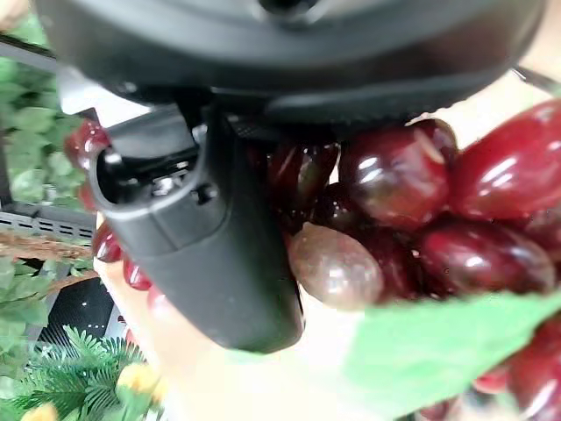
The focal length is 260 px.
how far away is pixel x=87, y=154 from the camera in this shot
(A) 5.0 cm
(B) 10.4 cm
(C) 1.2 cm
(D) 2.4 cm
(B)
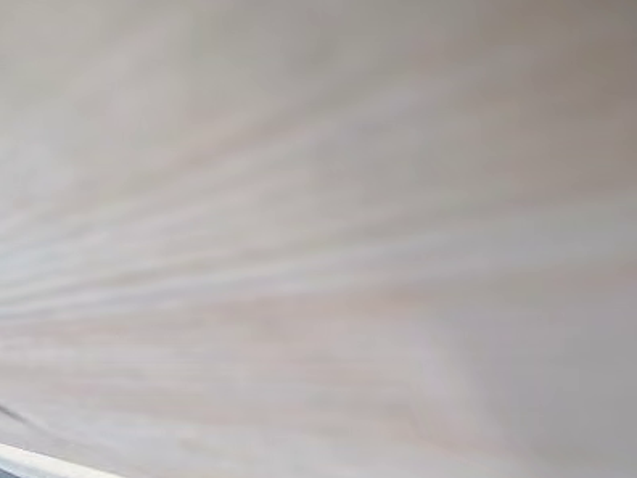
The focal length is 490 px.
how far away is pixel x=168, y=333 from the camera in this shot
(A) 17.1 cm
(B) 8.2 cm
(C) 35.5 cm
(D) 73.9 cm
(B)
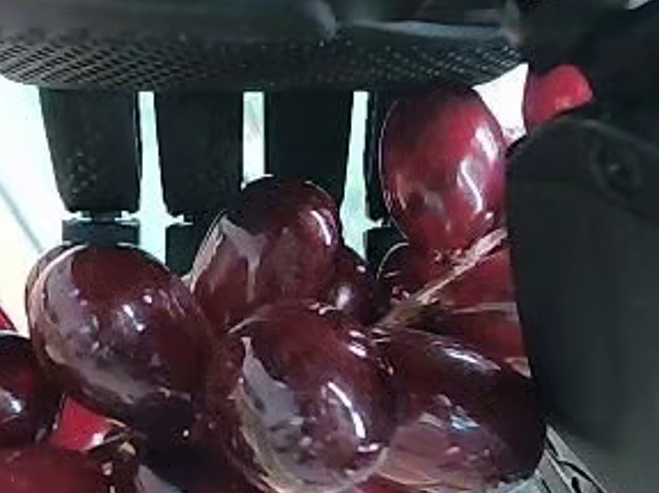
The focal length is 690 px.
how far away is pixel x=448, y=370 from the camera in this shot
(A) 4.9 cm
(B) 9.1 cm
(B)
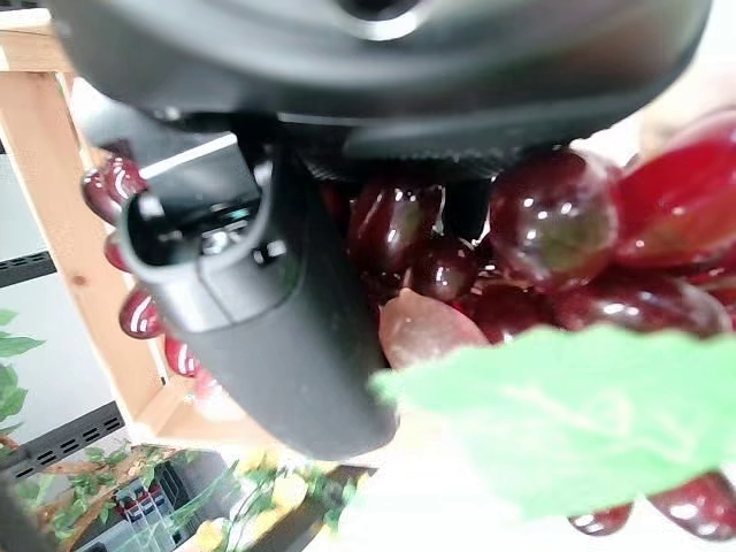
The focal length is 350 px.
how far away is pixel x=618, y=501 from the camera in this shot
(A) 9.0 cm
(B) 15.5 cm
(A)
